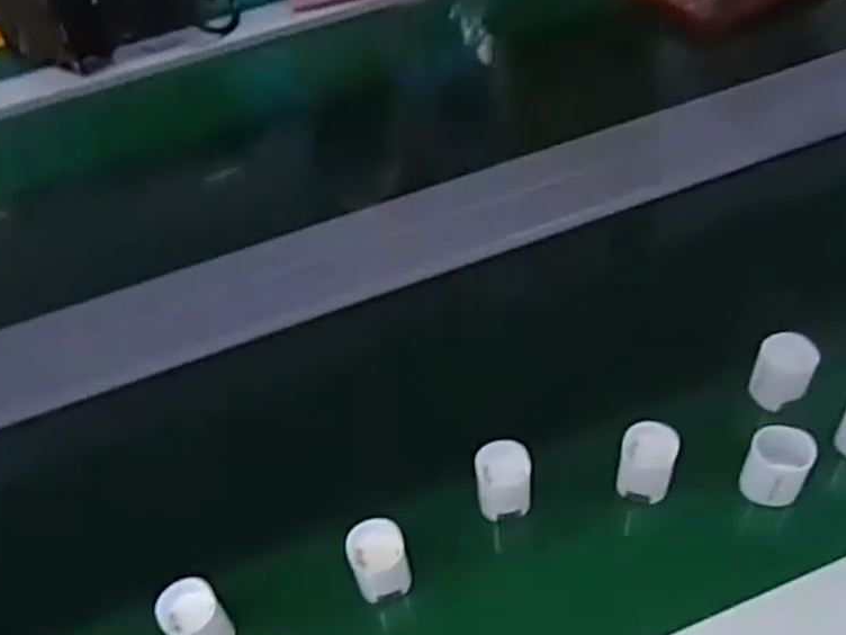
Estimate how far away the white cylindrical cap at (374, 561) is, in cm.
43.2
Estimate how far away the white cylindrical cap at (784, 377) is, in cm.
48.5
